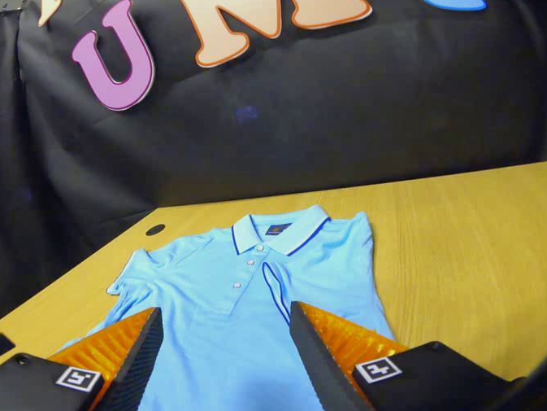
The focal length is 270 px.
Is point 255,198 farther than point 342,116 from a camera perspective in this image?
Yes

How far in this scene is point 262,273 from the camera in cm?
33.8

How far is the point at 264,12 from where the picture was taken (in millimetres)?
351

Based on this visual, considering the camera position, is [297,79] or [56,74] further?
[56,74]

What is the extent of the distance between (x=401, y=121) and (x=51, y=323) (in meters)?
0.74

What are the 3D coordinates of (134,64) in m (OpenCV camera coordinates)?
(-0.304, -0.373, 0.452)

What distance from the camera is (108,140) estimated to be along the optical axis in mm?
587

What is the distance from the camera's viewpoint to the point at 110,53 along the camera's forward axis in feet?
1.45

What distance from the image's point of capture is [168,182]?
631mm

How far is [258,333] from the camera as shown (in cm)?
24.3

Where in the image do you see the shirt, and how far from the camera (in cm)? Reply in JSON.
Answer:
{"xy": [240, 321], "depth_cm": 26.4}

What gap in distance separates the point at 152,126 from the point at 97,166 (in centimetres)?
28.7

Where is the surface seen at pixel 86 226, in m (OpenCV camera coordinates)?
(-0.665, 0.094, 0.756)

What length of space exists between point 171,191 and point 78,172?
370 millimetres

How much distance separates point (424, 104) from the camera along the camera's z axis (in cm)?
37.5

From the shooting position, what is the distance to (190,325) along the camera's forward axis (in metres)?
0.27

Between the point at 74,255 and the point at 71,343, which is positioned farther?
the point at 74,255

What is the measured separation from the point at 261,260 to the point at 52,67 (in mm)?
912
